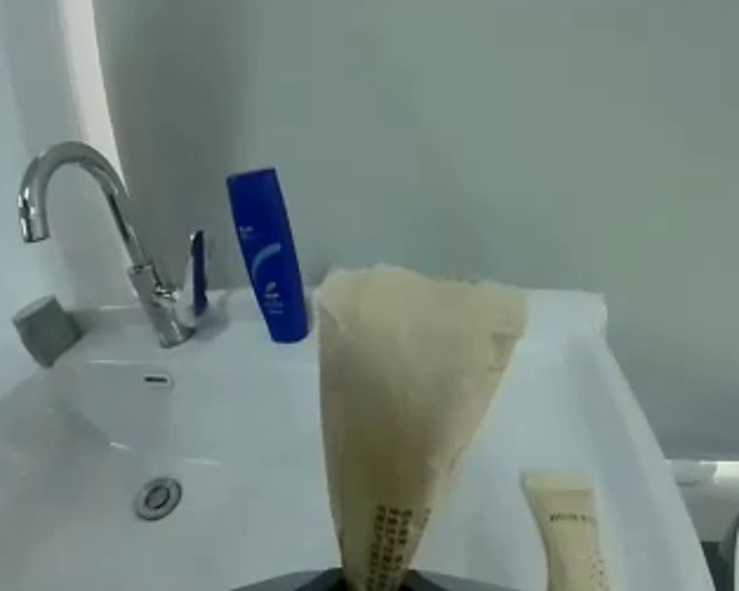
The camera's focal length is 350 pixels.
Operator: The spot at (603, 403) closer than 40 cm to the lens?
Robot: yep
Operator: Compute the depth of the spot at (257, 434) in camera coordinates. No need to be exact.
Robot: 39 cm
Operator: Which of the two, the tan paper packet located at (396, 417) or the spot at (224, 269), is further from the camera?
Robot: the spot at (224, 269)
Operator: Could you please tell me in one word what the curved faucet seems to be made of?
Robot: Metal
Operator: What's the spatial distance between the spot at (655, 215) and the tan paper packet located at (396, 417)? No need to be exact.
Robot: 51 cm
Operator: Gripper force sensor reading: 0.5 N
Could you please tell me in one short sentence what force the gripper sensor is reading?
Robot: The gripper force sensor is reading 0.5 N.
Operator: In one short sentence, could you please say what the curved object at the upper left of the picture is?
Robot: It is a shiny, silver-coloured faucet.
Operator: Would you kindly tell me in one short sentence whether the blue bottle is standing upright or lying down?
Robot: The blue bottle is standing upright.
